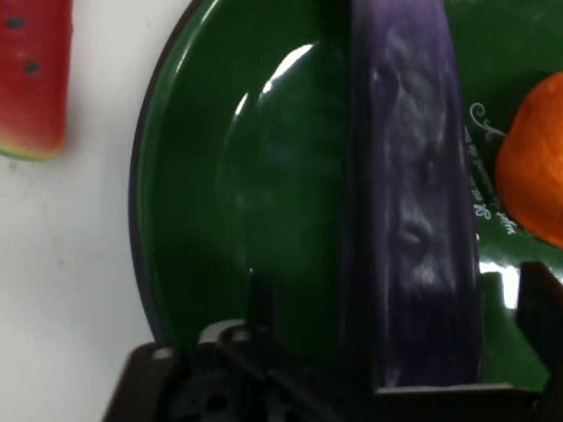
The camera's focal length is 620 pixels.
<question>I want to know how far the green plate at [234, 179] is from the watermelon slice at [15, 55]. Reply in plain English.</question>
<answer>The distance separating the green plate at [234, 179] and the watermelon slice at [15, 55] is roughly 86 millimetres.</answer>
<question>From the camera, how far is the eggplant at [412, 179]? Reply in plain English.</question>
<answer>Seen from the camera, the eggplant at [412, 179] lies at a depth of 174 millimetres.</answer>
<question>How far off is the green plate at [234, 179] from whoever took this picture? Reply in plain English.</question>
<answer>Looking through the camera, the green plate at [234, 179] is about 219 millimetres away.</answer>
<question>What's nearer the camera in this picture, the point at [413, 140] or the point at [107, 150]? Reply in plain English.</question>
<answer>When the point at [413, 140] and the point at [107, 150] are compared by distance to the camera, the closer is the point at [413, 140].</answer>
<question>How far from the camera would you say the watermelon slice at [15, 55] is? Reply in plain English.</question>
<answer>Measured from the camera, the watermelon slice at [15, 55] is 217 millimetres away.</answer>
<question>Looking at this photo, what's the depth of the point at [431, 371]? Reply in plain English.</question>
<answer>The point at [431, 371] lies at roughly 180 millimetres from the camera.</answer>
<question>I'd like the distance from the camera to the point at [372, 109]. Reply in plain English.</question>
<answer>Judging by eye, the point at [372, 109] is 176 millimetres from the camera.</answer>
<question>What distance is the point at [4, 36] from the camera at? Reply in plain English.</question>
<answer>Seen from the camera, the point at [4, 36] lies at a depth of 216 millimetres.</answer>
